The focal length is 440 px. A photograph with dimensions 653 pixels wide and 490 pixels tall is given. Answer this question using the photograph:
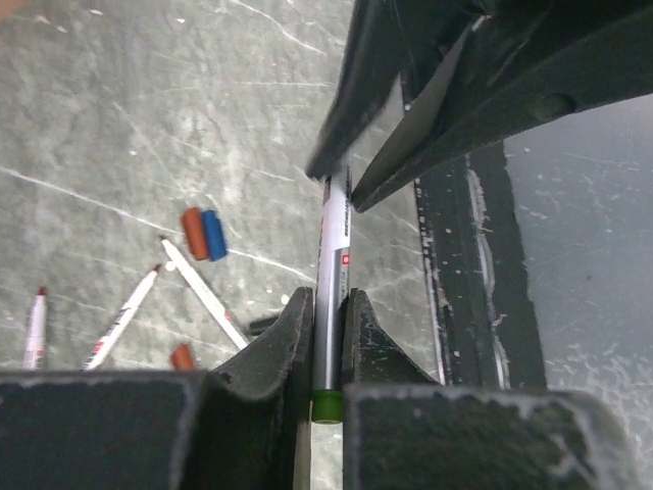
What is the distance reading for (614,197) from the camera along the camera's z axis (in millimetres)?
501

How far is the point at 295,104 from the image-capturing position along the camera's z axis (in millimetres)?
415

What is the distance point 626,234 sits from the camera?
0.494 m

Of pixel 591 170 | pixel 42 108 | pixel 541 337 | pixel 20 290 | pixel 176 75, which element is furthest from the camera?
pixel 591 170

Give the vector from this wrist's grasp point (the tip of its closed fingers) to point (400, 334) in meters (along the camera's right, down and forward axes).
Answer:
(0.063, 0.062, 0.245)

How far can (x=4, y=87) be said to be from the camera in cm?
35.2

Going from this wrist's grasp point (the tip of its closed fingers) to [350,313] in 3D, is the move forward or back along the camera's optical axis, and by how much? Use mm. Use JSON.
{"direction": "back", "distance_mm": 34}

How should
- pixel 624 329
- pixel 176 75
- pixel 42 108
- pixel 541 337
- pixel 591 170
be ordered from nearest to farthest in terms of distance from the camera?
pixel 42 108 → pixel 176 75 → pixel 541 337 → pixel 624 329 → pixel 591 170

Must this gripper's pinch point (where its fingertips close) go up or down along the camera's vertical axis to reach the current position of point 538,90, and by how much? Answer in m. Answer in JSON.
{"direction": "up", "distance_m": 0.053}

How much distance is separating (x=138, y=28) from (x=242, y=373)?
403mm

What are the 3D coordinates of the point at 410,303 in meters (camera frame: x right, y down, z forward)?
(0.078, 0.054, 0.403)

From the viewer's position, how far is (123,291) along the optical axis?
1.124 ft

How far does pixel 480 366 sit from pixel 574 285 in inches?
5.97

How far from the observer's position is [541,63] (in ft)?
0.296

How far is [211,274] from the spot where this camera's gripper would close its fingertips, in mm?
234

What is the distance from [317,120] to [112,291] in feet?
0.750

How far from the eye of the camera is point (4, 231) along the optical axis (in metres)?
0.331

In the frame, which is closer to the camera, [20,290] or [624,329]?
[20,290]

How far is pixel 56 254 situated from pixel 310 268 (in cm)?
19.2

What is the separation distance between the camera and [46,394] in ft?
0.116

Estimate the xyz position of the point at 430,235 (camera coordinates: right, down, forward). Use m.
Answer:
(0.101, -0.009, 0.421)

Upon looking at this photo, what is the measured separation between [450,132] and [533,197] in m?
0.396

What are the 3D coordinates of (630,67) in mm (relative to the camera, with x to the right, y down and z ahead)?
(58, -34, 80)

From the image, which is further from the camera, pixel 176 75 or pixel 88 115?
pixel 176 75

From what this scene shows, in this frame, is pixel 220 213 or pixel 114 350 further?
pixel 220 213

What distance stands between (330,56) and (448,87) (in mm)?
344

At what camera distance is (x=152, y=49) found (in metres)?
0.390
